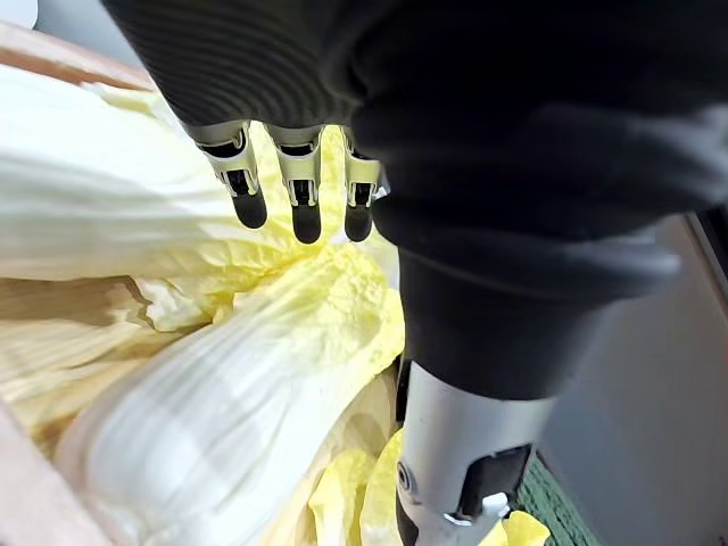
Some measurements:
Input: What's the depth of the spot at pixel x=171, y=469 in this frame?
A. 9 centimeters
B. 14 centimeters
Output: A
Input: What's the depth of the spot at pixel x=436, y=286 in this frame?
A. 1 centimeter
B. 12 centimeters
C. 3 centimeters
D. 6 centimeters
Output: D
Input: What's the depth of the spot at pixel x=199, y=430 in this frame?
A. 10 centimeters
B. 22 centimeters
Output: A
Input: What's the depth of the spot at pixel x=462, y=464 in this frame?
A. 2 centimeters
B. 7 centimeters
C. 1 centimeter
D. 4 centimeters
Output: B
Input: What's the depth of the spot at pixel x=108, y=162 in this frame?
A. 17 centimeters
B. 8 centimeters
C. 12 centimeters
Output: C
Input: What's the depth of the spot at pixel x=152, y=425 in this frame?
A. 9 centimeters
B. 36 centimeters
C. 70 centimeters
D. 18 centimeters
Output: A
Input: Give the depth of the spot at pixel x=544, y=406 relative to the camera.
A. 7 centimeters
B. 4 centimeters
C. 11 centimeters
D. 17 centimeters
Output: A
